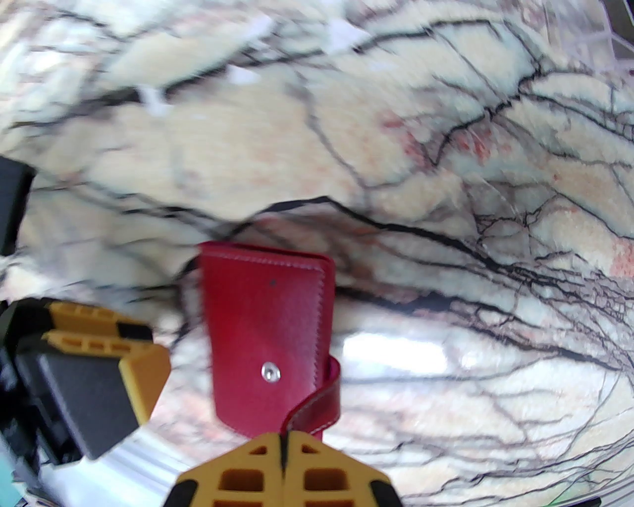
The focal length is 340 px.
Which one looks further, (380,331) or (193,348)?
(193,348)

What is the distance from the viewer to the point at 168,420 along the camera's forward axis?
209 millimetres

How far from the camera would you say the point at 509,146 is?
0.122 metres

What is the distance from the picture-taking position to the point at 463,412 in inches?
5.87

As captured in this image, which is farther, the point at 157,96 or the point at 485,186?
the point at 157,96

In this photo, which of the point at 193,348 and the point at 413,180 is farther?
the point at 193,348

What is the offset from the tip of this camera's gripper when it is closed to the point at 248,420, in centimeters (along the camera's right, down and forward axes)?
(-2.2, 3.8, 7.0)

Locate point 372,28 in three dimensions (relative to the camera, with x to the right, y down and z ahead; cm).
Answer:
(4.2, -11.2, 12.9)

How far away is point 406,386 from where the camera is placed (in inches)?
6.15

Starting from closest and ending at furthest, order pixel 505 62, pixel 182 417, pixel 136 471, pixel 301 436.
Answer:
pixel 301 436, pixel 505 62, pixel 182 417, pixel 136 471

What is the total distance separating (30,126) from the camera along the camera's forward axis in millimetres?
207

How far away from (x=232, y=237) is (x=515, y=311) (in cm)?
15.1

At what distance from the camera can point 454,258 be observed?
0.458 feet

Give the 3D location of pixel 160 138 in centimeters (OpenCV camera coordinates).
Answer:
(-7.1, -6.7, 17.1)

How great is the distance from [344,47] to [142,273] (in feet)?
0.558

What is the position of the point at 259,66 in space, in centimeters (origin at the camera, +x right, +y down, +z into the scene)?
(-1.4, -9.7, 14.8)

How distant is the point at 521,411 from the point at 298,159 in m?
0.191

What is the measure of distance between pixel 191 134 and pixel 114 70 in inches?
3.47

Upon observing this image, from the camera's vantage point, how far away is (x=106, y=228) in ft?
0.632

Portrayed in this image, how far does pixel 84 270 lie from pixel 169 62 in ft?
0.500

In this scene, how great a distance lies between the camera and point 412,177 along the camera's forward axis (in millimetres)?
139

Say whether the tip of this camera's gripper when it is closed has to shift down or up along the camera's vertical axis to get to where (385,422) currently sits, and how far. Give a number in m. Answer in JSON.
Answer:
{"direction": "down", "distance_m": 0.044}

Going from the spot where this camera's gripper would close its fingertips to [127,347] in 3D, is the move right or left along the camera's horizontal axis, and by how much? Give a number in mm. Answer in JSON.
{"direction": "left", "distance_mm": 74}

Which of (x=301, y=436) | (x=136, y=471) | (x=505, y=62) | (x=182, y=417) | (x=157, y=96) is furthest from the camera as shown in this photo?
(x=136, y=471)

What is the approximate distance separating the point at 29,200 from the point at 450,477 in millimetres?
388

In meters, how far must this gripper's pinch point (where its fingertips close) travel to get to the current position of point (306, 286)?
0.052

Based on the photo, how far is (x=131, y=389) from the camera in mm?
119
